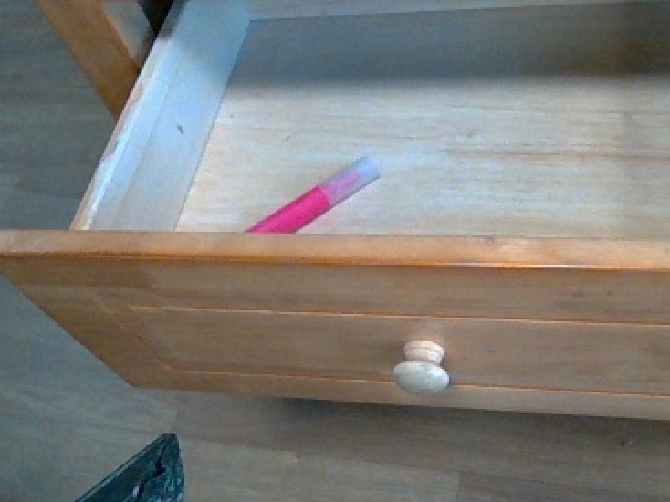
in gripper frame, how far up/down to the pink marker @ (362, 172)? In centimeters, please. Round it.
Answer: down: 8
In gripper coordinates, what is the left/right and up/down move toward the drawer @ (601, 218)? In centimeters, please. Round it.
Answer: right: 10, down: 9
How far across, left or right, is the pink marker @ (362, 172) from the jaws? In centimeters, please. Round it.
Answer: left: 3
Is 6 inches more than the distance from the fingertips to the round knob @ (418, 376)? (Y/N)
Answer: N
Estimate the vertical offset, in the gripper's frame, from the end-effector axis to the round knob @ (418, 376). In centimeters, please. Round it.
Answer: down: 12
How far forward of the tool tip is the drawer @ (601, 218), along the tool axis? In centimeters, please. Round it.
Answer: 28
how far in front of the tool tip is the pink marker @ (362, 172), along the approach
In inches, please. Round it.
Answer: 13
